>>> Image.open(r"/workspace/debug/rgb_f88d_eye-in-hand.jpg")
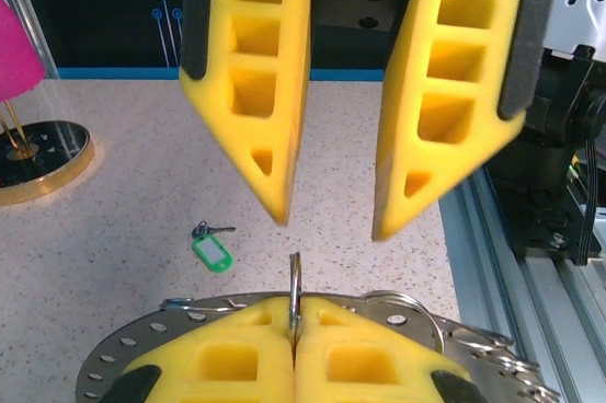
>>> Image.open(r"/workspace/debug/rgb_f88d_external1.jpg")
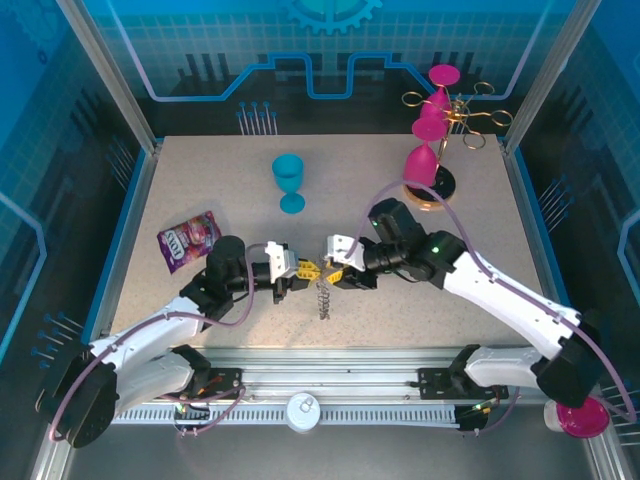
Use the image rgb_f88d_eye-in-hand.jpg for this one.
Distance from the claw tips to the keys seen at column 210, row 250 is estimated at 31.1cm.
